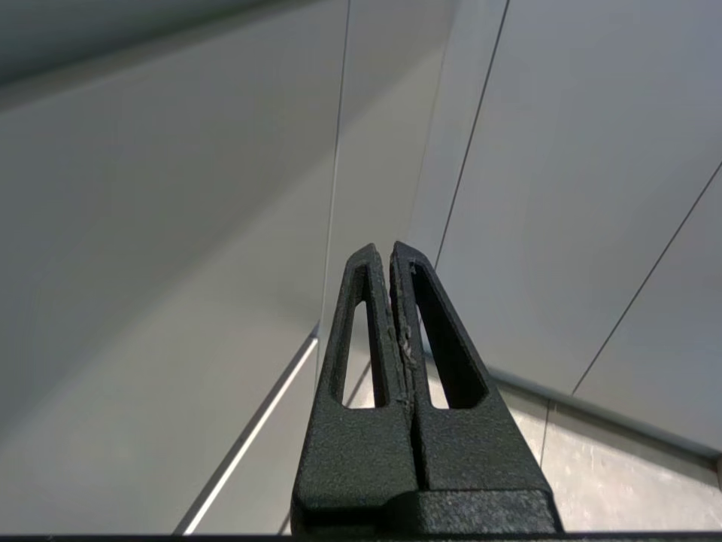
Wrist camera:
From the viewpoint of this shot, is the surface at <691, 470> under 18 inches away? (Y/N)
N
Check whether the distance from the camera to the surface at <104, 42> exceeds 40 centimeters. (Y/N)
N
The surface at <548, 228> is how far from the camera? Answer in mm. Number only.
776
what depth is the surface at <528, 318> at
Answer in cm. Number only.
89.2
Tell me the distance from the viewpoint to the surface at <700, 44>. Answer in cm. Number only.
57.3
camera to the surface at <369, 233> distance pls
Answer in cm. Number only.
61.7
